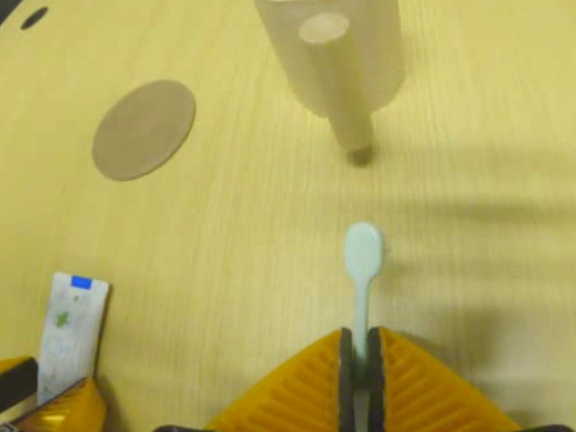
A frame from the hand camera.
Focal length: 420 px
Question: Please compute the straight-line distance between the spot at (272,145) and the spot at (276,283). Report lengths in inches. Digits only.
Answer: 4.0

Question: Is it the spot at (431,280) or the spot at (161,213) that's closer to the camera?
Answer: spot at (431,280)

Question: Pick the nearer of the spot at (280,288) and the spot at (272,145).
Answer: spot at (280,288)

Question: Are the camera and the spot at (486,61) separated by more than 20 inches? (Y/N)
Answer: N

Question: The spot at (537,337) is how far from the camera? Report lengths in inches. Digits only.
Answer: 6.7

